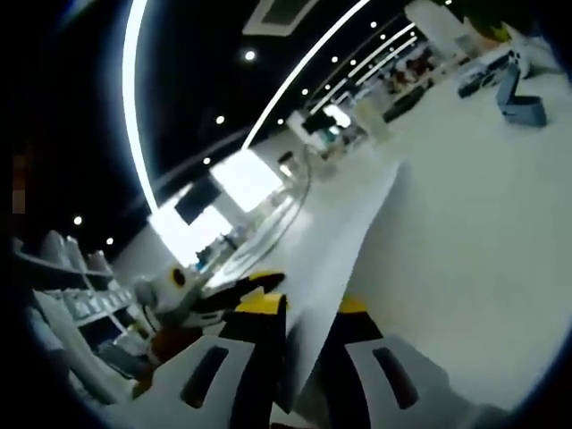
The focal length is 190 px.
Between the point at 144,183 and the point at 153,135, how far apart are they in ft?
3.167

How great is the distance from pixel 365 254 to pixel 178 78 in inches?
119.01

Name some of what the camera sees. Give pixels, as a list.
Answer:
- paper [352,241]

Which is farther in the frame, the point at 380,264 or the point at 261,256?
the point at 261,256

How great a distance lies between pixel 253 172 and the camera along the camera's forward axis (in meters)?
5.286

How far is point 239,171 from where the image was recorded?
5135 millimetres

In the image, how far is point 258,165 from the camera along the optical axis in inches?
213.46

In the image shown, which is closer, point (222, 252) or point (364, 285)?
point (364, 285)

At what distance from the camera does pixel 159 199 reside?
3853 millimetres

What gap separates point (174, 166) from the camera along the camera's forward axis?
12.311 feet

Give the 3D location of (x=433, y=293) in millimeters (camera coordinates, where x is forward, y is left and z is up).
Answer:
(78, -75, -48)

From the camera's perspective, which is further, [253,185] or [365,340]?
[253,185]

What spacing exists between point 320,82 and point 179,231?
19.634 ft

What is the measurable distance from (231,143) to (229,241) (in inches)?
144.16

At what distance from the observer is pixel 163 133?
2542 mm

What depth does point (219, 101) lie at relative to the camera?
3072 millimetres

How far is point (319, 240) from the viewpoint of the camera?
10.48 inches

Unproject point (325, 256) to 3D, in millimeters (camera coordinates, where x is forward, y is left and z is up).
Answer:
(215, -32, -56)
